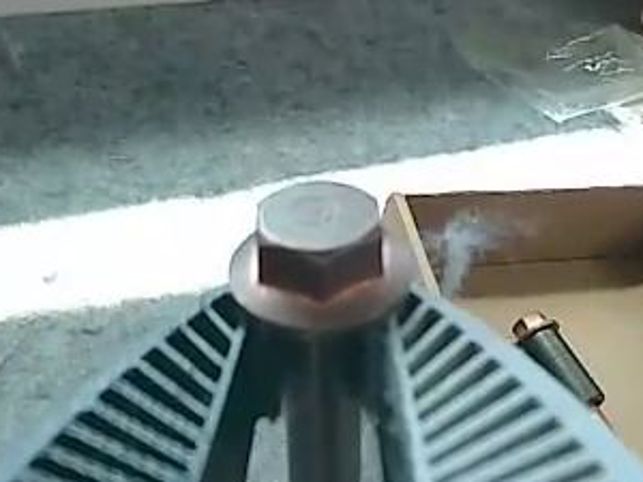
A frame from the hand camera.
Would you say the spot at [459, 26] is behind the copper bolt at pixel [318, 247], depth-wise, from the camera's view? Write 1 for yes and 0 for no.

1

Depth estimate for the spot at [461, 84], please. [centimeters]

Approximately 54 centimeters.

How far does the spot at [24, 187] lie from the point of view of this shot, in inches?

It's about 16 inches away.

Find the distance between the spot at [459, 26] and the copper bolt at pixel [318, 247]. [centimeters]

roughly 49 centimeters

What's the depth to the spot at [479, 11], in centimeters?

That's 59 centimeters.

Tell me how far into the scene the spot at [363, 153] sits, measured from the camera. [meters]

About 0.48 meters.

